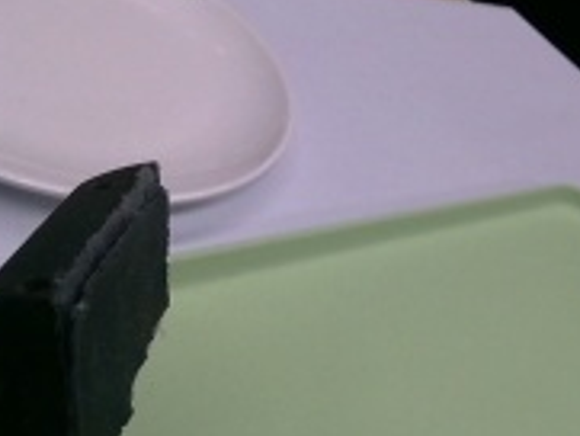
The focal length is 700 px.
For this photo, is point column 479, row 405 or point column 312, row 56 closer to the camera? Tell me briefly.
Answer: Going with point column 479, row 405.
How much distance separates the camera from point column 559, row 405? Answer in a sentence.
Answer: It's 11.9 inches away.
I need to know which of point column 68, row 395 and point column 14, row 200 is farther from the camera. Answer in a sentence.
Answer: Point column 14, row 200 is the more distant one.
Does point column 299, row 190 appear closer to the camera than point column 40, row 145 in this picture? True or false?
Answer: False
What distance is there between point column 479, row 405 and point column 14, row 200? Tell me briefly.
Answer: Straight line: 7.7 inches.
